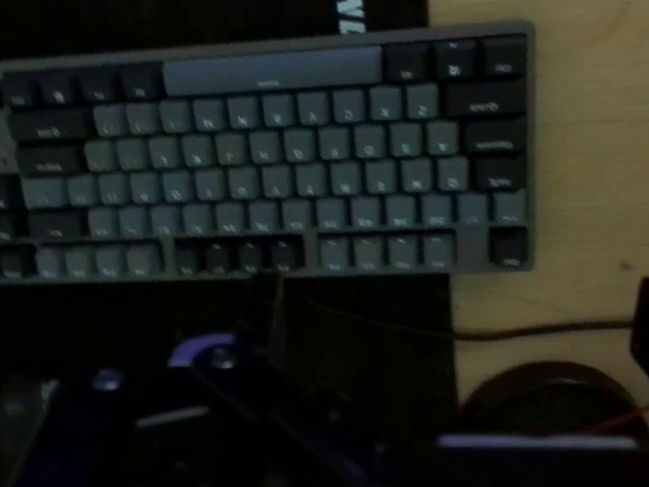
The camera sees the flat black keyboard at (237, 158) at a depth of 14 in.
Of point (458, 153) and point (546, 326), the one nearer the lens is point (458, 153).
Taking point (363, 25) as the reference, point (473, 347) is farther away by 2 in.
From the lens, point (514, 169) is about 13 in away.
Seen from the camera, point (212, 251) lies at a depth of 15 in.
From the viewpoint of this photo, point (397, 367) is 16 in away.
